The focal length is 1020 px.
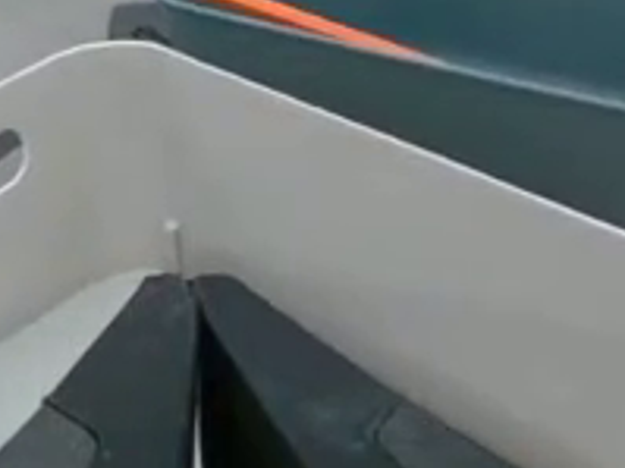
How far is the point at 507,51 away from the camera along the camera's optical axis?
0.412 m

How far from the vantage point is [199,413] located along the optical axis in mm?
92

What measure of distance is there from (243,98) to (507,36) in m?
0.175

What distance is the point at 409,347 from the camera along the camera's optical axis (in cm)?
27.8

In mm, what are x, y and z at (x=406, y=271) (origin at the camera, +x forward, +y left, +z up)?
(265, -22, -9)

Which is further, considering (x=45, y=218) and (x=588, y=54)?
(x=588, y=54)

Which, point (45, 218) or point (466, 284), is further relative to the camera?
point (45, 218)

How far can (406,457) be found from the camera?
0.071 meters

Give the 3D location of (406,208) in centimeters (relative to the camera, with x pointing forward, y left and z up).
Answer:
(25.3, -2.1, 0.6)

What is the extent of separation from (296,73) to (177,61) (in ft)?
0.130

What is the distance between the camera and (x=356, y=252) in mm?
272

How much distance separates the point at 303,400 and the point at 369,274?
19.4 centimetres

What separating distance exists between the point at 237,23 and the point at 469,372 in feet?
0.384

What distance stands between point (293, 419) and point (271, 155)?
0.199 meters

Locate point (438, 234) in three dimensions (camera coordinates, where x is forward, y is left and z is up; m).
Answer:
(0.250, -0.028, 0.001)

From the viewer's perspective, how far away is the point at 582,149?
267 millimetres

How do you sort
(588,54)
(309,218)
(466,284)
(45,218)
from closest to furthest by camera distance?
1. (466,284)
2. (309,218)
3. (45,218)
4. (588,54)

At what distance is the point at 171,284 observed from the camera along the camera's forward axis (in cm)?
10.4

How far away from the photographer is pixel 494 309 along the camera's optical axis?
25.2 centimetres

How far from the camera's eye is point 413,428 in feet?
0.247

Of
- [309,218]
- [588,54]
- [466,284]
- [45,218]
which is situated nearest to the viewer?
[466,284]

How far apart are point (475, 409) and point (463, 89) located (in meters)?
0.081

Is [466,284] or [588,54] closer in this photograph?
[466,284]
